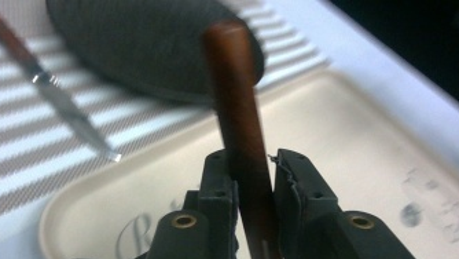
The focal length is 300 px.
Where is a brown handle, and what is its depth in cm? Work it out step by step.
Position in the image: (260, 211)
Edges: (232, 177), (267, 170)
Apparent size = sqrt((267 - 232)^2 + (177 - 170)^2) = 36 px
Actual size ≈ 1.1 cm
Depth = focal length * actual size / apparent size = 300 * 1.1 / 36 = 9.2 cm
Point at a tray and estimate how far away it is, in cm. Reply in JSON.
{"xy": [388, 177], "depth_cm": 31.2}
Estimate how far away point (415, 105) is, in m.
0.448
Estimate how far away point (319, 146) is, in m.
0.298
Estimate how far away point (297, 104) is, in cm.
32.6
